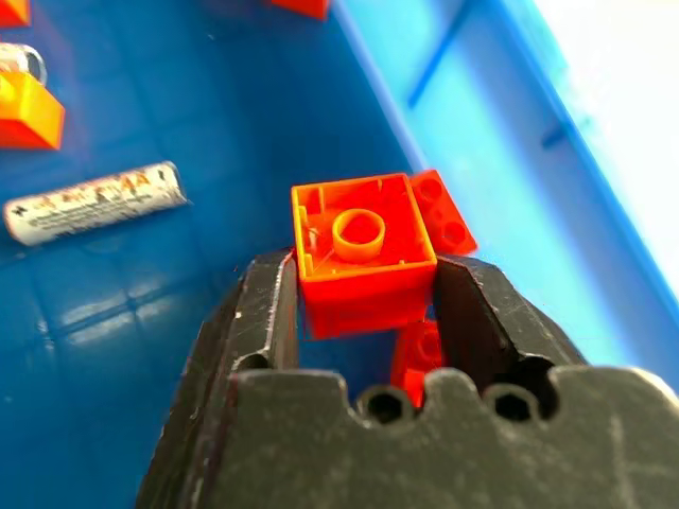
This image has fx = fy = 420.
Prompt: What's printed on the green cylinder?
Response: It's whitish, not green; the print is unclear.

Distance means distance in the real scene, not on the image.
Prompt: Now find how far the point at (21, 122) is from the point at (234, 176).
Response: 6.2 cm

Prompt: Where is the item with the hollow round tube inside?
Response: It is between the two dark gripper fingers, above the blue surface.

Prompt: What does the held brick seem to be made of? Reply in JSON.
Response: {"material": "plastic"}

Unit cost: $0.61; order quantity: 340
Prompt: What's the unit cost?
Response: The unit cost is $0.61.

